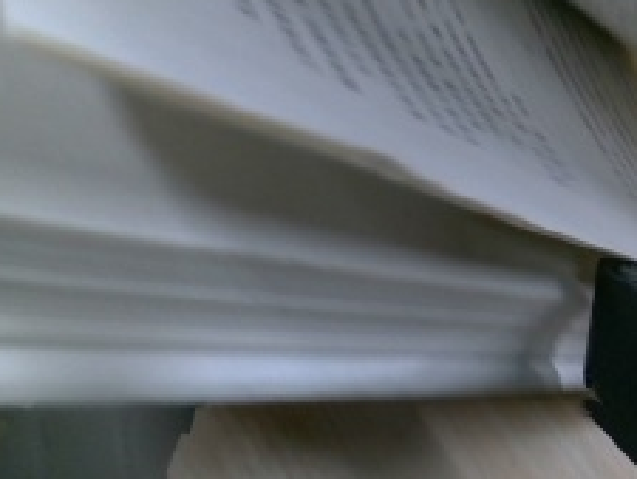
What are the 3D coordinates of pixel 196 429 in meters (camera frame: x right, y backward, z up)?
(-0.023, -0.115, -0.036)

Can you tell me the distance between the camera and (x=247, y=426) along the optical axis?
0.118m

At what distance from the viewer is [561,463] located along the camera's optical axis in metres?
0.138

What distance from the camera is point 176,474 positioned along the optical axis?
4.32 inches

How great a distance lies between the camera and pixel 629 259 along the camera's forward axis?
95 millimetres

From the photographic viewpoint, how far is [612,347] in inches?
3.44

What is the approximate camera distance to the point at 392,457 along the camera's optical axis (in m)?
0.125

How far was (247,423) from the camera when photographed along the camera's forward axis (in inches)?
4.67

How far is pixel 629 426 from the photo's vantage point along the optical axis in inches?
3.30

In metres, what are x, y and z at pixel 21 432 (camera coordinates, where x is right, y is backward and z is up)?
(-0.028, -0.059, -0.018)

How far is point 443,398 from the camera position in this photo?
13.6 cm
